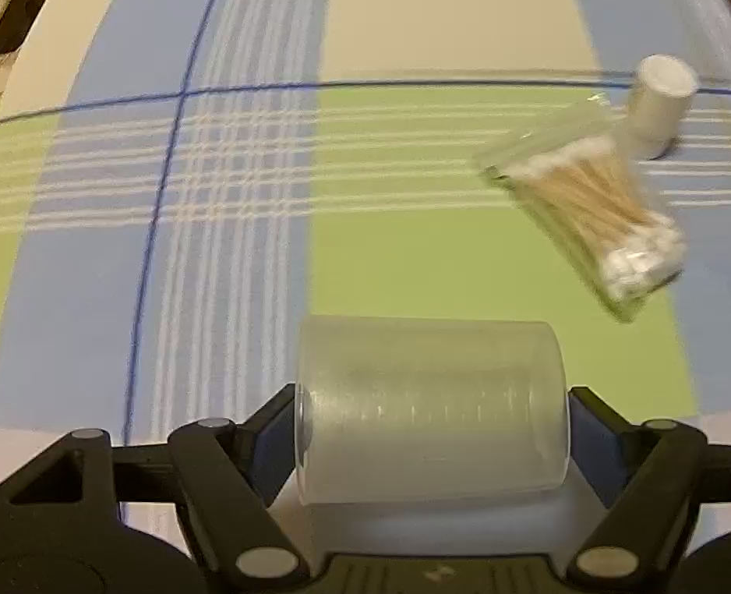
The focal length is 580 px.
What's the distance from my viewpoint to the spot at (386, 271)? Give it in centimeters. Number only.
23.2
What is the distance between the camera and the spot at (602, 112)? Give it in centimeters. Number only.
25.9
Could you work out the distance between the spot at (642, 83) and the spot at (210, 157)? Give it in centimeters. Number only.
19.8
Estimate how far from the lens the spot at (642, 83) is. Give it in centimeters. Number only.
21.7
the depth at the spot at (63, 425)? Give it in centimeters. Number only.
21.2
